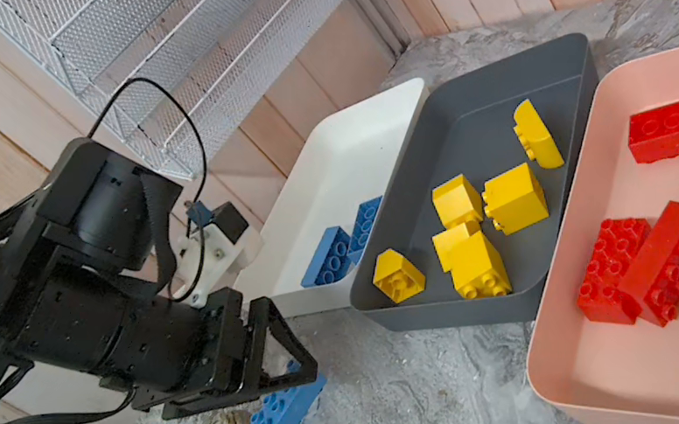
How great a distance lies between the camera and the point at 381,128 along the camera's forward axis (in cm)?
72.8

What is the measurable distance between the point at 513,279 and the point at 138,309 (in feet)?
0.845

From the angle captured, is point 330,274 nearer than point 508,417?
No

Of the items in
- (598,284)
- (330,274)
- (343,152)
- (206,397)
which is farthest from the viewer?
(343,152)

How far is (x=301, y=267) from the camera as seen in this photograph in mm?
659

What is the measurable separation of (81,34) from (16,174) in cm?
17.5

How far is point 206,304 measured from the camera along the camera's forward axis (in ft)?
1.441

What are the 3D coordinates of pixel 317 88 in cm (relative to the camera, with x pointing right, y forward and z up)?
(-2.8, 87.2, 17.2)

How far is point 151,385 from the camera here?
0.411 meters

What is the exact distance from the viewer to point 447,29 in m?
0.843

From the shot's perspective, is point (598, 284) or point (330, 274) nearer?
point (598, 284)

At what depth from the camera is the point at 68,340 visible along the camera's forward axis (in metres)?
0.372

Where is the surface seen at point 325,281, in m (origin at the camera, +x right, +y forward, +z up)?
(-0.010, 0.561, -0.059)

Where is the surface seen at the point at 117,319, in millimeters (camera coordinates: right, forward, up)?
(-131, 386, -60)

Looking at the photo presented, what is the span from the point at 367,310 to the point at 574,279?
0.180 meters

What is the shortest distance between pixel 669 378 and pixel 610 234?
0.095m

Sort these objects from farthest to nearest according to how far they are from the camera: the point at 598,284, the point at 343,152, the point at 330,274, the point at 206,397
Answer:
the point at 343,152 > the point at 330,274 > the point at 206,397 > the point at 598,284

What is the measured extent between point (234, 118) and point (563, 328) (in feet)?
1.441

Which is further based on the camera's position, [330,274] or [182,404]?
[330,274]

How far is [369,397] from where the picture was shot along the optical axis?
1.525ft

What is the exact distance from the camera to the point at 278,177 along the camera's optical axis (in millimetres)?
850

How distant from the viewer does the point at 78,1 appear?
0.675 meters

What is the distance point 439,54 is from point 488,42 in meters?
0.083
